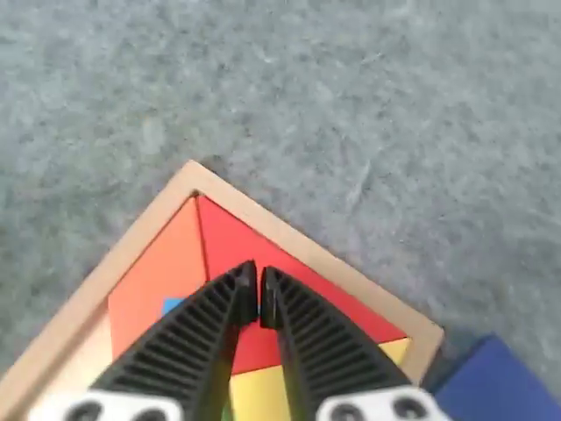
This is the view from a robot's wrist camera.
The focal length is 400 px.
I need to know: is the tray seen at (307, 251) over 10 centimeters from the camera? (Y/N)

Y

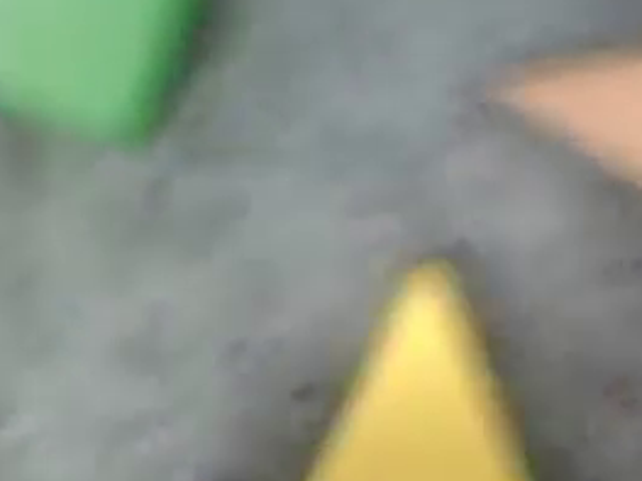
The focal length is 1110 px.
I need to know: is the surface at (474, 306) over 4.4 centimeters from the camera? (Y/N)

Y

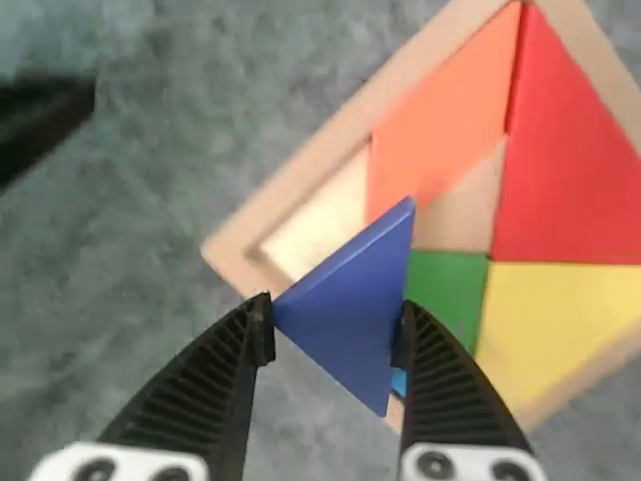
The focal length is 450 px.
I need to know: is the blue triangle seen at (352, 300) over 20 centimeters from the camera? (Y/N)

N

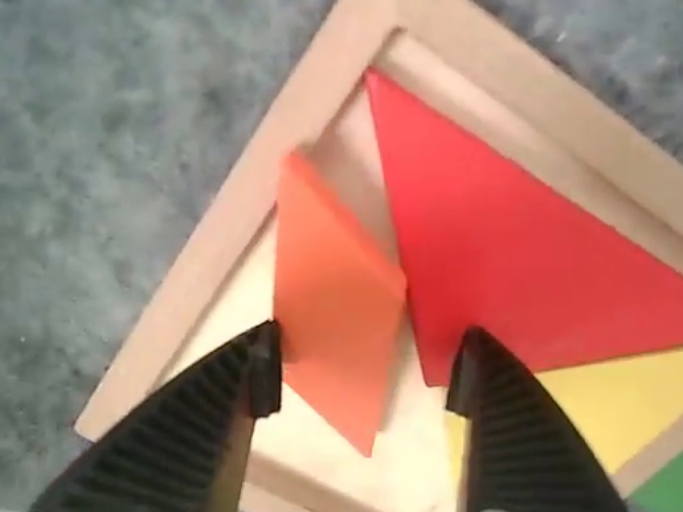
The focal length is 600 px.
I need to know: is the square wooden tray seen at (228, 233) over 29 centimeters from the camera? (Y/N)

N

